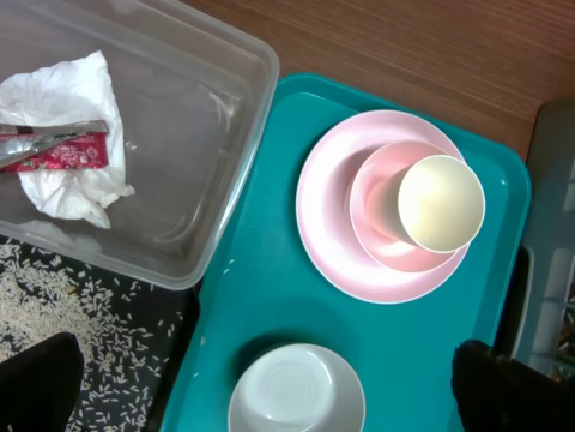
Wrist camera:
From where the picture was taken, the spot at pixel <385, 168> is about 0.359 m away.
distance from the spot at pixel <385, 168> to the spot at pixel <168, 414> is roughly 0.295 m
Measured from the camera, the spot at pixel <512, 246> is 0.417 m away.
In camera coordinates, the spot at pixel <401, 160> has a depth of 0.360 m.
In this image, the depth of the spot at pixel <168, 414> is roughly 0.341 m.
